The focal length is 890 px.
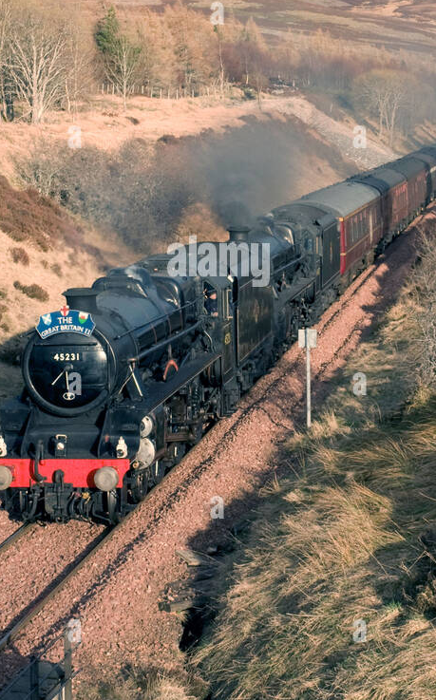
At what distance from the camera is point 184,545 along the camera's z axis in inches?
590

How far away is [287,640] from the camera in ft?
39.5

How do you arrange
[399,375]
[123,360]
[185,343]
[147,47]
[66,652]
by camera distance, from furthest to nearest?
[147,47]
[399,375]
[185,343]
[123,360]
[66,652]

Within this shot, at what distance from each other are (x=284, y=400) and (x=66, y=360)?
7964 mm

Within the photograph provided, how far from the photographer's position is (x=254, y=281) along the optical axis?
67.8 feet

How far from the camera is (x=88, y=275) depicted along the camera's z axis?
3739 cm

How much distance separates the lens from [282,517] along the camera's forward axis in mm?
15245

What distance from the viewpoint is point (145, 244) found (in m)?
41.7

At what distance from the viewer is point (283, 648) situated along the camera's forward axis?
11.9 meters

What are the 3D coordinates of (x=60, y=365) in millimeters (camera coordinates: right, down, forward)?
(-2522, 237, 14303)

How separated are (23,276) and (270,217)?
12.8m

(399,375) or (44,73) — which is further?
(44,73)

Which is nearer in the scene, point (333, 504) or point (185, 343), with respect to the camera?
point (333, 504)

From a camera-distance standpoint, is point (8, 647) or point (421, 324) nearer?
point (8, 647)

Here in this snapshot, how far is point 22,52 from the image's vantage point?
5569cm

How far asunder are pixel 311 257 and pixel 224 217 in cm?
2030

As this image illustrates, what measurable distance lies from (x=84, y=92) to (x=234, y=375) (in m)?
55.8

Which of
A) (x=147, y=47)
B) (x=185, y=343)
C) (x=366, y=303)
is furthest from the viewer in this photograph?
(x=147, y=47)

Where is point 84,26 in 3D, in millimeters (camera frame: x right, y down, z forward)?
(-10245, -24769, 67099)

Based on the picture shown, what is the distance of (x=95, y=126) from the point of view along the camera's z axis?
55.2 m

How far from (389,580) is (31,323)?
21.9m

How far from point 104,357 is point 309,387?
5.92 meters

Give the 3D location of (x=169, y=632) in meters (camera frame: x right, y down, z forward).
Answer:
(-0.69, 4.04, 13.01)
